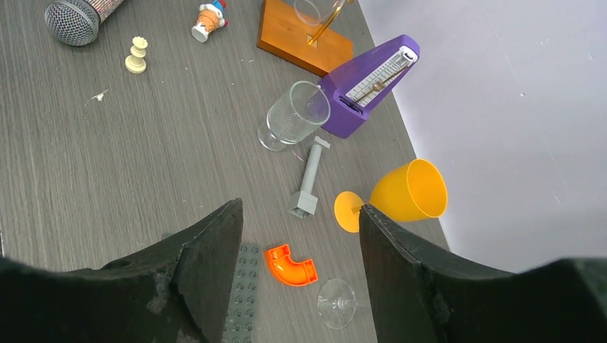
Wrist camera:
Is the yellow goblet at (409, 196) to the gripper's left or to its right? right
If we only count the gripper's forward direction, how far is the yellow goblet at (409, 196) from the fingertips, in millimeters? 148
